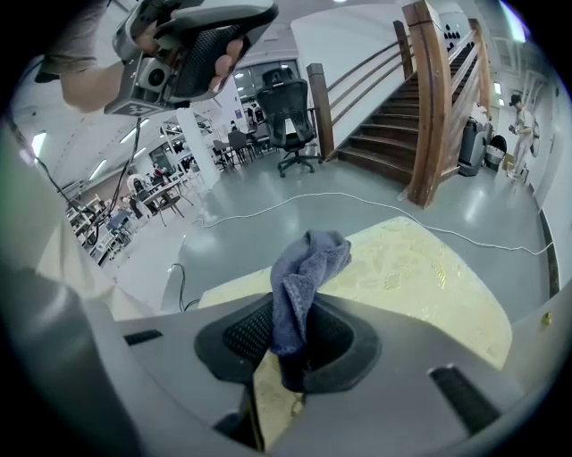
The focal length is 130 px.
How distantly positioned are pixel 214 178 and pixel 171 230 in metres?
1.302

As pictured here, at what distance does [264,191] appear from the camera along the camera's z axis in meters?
1.430

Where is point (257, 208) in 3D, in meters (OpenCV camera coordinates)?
(-0.284, -0.167, 1.181)

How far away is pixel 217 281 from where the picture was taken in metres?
0.673

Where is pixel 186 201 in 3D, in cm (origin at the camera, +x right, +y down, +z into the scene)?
(-269.1, -67.4, 299.5)

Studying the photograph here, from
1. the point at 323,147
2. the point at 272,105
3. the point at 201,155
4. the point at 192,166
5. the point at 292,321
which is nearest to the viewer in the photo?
the point at 292,321

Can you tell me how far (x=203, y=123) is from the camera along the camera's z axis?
247.9 centimetres

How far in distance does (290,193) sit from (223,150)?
350.1 centimetres

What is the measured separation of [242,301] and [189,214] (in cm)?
296.2

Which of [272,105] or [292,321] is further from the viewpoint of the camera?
[272,105]

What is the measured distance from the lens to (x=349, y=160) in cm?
149.9

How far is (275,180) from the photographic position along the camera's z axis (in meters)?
1.604

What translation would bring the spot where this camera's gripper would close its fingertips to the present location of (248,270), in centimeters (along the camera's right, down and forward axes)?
(-21.1, 18.2, 58.2)

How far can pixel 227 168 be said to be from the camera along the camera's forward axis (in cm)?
333.7

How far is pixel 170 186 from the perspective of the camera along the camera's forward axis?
2041mm

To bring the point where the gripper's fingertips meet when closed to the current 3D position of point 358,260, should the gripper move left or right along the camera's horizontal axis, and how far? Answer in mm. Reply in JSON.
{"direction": "right", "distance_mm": 83}

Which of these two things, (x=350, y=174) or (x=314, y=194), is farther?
(x=350, y=174)

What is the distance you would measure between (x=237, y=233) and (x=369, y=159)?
1.449 meters

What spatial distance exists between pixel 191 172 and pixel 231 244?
104.50 inches

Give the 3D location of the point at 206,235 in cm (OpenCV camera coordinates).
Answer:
(-72.2, 7.0, 105.8)

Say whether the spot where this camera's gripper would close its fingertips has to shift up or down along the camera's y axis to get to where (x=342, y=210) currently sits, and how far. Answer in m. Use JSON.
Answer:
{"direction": "up", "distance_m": 0.170}

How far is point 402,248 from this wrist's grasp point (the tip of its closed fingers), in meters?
0.144

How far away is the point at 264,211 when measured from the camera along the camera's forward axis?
1.114 m

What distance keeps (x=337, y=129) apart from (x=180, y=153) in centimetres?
298.9

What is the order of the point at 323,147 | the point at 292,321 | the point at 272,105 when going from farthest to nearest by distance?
the point at 323,147
the point at 272,105
the point at 292,321

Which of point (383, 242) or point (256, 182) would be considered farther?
point (256, 182)

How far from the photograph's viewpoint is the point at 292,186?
53.93 inches
